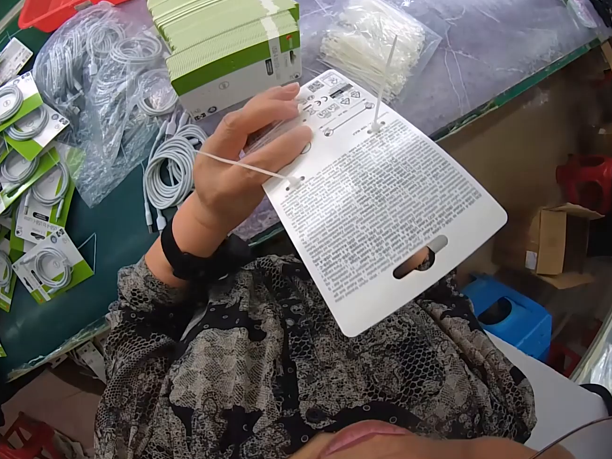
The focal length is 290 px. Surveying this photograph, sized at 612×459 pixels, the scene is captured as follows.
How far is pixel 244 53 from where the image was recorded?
313 mm

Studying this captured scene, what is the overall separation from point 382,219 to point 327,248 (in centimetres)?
3.2

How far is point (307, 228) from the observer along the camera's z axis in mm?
160

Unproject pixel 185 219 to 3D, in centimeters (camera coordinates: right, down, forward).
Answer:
(-11.6, -0.9, 26.3)

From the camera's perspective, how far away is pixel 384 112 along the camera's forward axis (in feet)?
0.57

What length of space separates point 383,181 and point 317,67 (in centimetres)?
34.6

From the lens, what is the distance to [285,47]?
33.6 centimetres

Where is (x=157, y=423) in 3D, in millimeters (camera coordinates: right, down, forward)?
(-112, 155, 166)

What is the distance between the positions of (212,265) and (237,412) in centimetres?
23.3

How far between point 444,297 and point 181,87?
1.446 ft

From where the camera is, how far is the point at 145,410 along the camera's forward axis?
0.18 metres

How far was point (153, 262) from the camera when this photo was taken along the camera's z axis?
0.924ft

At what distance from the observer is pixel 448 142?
1525mm

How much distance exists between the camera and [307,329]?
261 mm

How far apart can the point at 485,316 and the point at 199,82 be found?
126.0 cm

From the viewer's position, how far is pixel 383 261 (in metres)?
0.14

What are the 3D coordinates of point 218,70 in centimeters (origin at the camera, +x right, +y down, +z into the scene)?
(-11.0, -20.7, 32.2)

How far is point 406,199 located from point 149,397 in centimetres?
25.2
